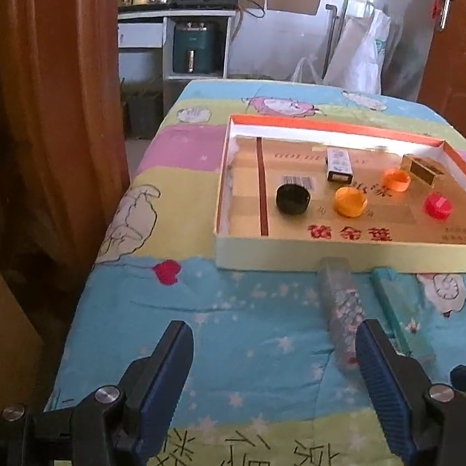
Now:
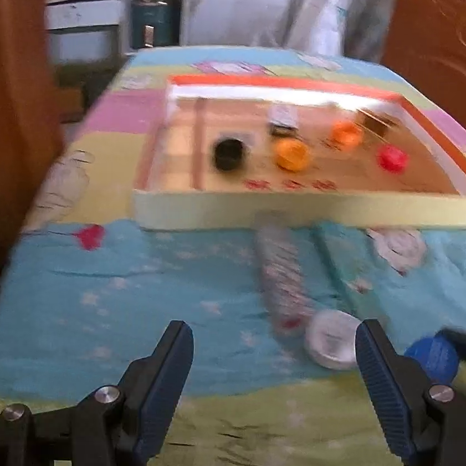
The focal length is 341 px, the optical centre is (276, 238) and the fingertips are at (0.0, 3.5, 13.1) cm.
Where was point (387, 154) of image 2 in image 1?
[433, 201]
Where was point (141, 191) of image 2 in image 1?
[218, 234]
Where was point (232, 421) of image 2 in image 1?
[303, 442]
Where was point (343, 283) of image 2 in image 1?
[398, 324]
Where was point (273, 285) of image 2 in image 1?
[339, 325]
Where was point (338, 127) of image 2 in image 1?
[389, 175]
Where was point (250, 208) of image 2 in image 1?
[316, 253]
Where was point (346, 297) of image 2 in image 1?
[400, 336]
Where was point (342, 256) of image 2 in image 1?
[396, 299]
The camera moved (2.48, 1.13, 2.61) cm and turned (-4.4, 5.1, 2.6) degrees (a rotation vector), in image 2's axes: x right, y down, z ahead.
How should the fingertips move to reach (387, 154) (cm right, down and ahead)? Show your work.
In image 1: (433, 201)
Lens distortion: too large to triangulate
Depth by eye ~ 30.1 cm
Right of the camera ~ 10.4 cm
Down from the camera ~ -7.9 cm
From the fingertips = (right, down, depth) - fingertips = (10.4, -7.9, 30.1) - (0.0, 3.5, 13.1) = (10.4, -11.4, 17.0) cm
Between the fingers? no
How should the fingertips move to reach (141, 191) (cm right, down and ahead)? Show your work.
In image 1: (218, 234)
Lens distortion: too large to triangulate
Depth by eye ~ 19.2 cm
Right of the camera ~ -8.1 cm
Down from the camera ~ -2.8 cm
From the fingertips = (right, down, depth) - fingertips = (-8.1, -2.8, 19.2) - (0.0, 3.5, 13.1) = (-8.1, -6.3, 6.1) cm
Between the fingers? no
